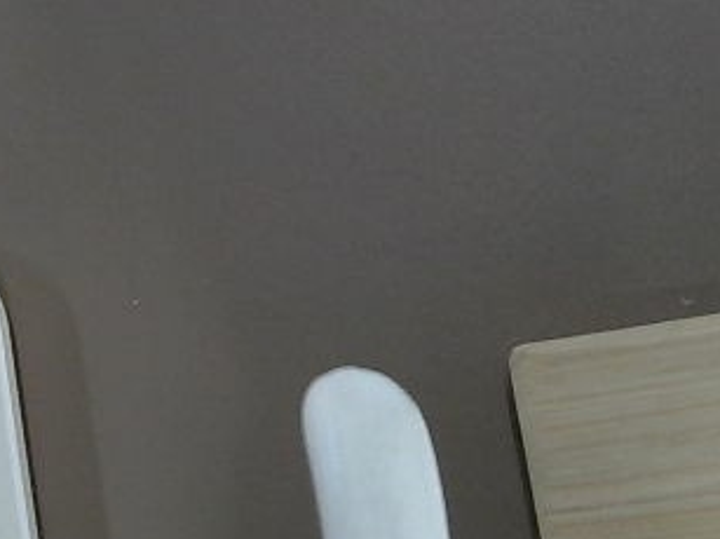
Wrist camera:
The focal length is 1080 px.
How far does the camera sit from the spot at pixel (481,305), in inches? 11.6 in
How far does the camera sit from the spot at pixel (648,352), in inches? 10.7 in
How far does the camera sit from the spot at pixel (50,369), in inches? 12.4 in
